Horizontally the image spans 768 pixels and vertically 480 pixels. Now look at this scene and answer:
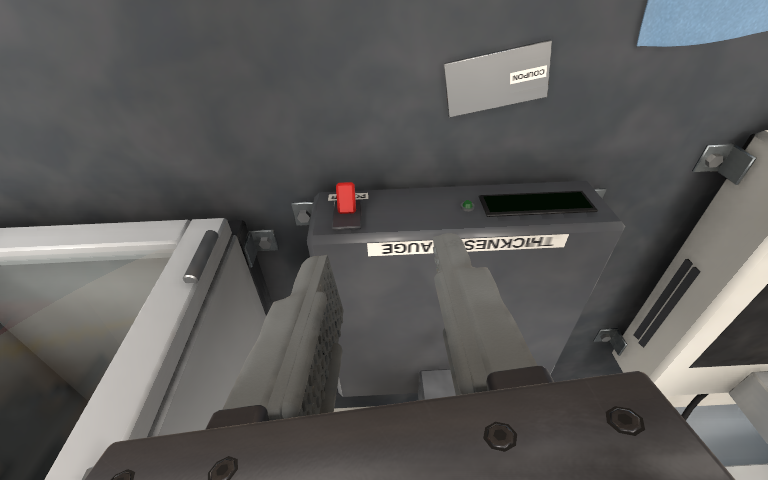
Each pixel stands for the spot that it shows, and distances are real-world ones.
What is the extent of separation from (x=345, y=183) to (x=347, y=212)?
0.87 inches

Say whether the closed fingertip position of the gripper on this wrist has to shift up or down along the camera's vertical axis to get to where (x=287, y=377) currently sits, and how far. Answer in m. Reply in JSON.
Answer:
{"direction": "down", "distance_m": 0.019}

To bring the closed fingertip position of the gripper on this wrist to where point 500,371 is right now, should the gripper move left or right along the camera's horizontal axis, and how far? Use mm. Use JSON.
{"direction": "right", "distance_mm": 23}

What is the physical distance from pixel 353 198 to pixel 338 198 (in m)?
0.01

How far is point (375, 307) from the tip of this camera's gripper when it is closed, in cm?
17.8

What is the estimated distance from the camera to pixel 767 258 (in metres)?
0.31

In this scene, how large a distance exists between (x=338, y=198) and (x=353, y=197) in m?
0.01

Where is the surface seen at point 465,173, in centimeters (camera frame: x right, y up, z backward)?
(7.1, 5.8, -32.9)

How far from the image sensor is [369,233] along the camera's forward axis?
0.28 meters

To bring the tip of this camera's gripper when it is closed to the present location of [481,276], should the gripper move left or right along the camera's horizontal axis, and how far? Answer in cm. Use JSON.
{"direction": "right", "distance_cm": 2.8}

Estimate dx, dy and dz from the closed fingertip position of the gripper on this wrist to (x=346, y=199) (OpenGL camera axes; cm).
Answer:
(-2.9, 4.5, -13.3)

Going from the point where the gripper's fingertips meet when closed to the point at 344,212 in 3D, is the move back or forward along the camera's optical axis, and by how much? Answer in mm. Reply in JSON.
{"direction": "forward", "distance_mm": 136}

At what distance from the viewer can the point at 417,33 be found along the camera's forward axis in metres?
0.26

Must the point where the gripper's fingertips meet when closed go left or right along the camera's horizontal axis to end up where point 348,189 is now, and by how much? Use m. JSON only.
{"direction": "left", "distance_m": 0.028}

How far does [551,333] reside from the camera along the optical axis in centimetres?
36.2

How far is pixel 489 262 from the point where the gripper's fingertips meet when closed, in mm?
165

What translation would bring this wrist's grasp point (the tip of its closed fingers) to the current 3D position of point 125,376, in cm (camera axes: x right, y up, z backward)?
(-14.2, -6.0, -5.2)

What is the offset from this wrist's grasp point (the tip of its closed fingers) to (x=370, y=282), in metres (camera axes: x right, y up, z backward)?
(-0.012, -0.020, -0.152)

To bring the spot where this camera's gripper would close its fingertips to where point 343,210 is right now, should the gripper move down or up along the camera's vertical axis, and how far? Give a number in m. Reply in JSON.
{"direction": "up", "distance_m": 0.037}

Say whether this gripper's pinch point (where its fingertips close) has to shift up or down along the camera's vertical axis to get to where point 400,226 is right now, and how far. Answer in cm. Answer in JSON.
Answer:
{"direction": "up", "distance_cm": 2.4}
